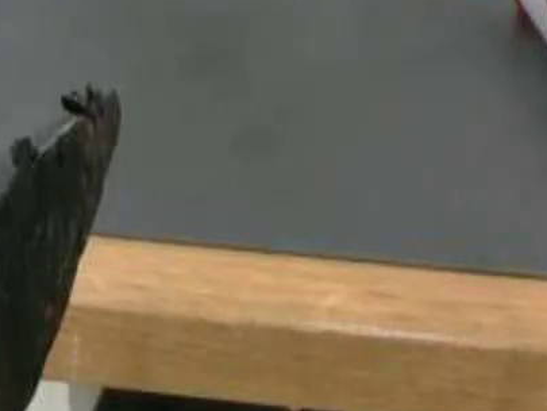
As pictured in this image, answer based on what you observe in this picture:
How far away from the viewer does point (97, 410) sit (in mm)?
1257

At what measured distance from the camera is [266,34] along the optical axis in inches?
16.10

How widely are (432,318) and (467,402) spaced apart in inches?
0.82

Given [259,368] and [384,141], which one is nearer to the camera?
[259,368]

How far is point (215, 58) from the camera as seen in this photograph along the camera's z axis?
0.370 m

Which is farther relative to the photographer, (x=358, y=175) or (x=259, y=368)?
(x=358, y=175)

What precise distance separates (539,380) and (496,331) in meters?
0.016

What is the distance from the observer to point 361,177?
26.0 cm

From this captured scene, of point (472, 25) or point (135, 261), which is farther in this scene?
point (472, 25)

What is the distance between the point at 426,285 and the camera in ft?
0.679

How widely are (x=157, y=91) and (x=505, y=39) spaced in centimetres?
22.5

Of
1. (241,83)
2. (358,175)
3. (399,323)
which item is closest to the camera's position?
(399,323)

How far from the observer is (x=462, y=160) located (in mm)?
273

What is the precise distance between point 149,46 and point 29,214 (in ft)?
0.966

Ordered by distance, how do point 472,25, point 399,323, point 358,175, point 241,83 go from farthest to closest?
point 472,25
point 241,83
point 358,175
point 399,323

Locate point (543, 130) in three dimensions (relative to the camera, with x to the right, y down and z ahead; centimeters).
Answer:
(12.8, -2.6, 29.7)

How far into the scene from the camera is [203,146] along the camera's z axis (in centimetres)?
28.1

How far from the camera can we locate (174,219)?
0.236 metres

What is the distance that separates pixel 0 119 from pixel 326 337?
0.605 feet

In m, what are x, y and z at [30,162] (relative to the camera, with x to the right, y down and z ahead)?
(-0.035, -0.005, 0.100)

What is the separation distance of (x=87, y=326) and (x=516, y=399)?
12.8 cm

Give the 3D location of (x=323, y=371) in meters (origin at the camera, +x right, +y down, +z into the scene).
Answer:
(0.015, 0.036, 0.197)

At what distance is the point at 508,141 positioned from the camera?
289 mm
